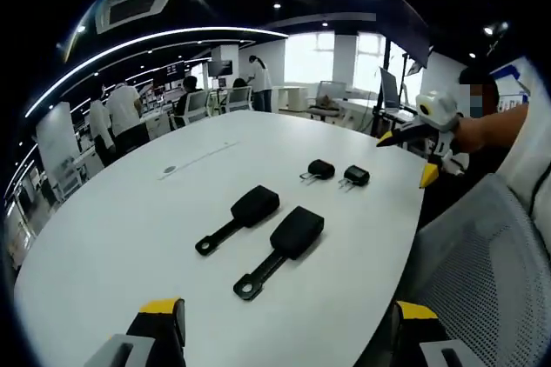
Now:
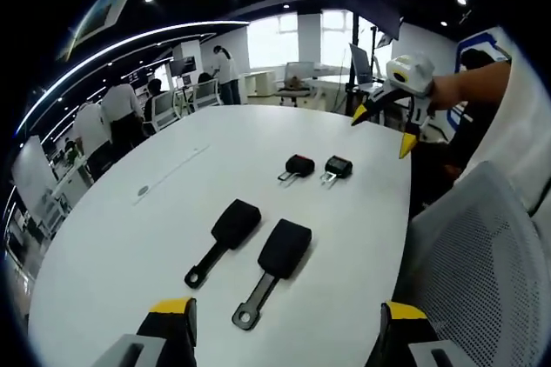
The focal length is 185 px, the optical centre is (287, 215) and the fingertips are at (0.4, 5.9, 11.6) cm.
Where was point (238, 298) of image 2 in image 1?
[244, 270]
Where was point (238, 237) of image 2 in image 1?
[255, 218]
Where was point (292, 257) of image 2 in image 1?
[303, 240]
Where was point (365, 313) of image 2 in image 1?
[366, 301]
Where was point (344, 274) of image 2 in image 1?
[349, 264]
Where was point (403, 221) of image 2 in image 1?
[411, 229]
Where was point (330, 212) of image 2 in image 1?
[344, 211]
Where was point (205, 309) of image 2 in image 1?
[211, 275]
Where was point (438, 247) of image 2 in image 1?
[440, 252]
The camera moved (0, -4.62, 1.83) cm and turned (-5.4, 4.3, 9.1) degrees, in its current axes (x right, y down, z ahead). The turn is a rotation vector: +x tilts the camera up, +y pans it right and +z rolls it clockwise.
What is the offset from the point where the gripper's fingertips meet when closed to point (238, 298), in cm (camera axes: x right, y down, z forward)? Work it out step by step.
Match in image 1: (244, 270)
Lens distortion: too large to triangulate
Depth ~ 21.2 cm
Right of the camera ~ -6.2 cm
Down from the camera ~ 10.6 cm
Offset = (right, down, depth) - fingertips = (-6.2, 10.6, 21.2) - (0.4, 5.9, 11.6) = (-6.6, 4.7, 9.6) cm
Would the fingertips close on that exact spot? no
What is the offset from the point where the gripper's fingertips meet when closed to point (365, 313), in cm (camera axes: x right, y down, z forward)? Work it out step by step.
Match in image 1: (366, 301)
Lens distortion: too large to triangulate
Depth ~ 19.1 cm
Right of the camera ~ 9.5 cm
Down from the camera ~ 12.1 cm
Offset = (right, down, depth) - fingertips = (9.5, 12.1, 19.1) - (0.4, 5.9, 11.6) = (9.1, 6.2, 7.5) cm
Would the fingertips close on that exact spot? no
